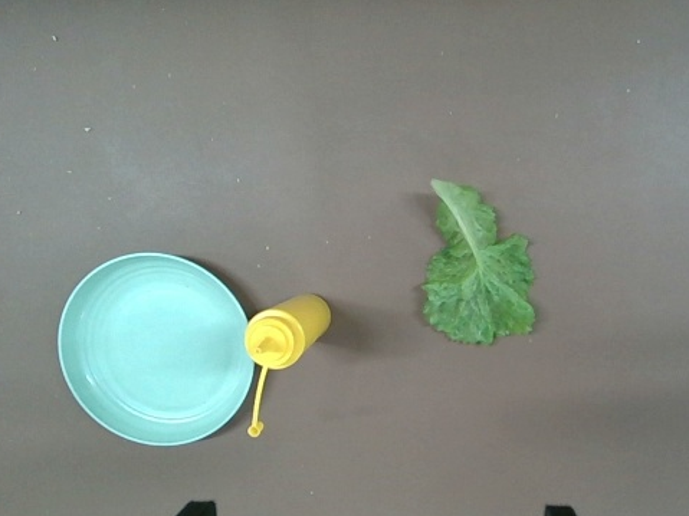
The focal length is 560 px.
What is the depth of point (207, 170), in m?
0.551
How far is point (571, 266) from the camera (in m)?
0.563
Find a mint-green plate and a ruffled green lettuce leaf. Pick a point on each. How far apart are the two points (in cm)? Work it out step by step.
Mint-green plate: pixel (157, 347), depth ~ 57.4 cm
Ruffled green lettuce leaf: pixel (479, 270), depth ~ 54.3 cm
Offset across the image ~ 33.8 cm
Depth offset = 57.4 - 54.3 = 3.1 cm
Total distance = sqrt(offset across the image**2 + depth offset**2) = sqrt(33.8**2 + 3.1**2) = 33.9 cm
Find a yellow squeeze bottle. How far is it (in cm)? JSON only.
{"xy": [286, 332], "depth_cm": 42.2}
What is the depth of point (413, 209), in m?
0.556
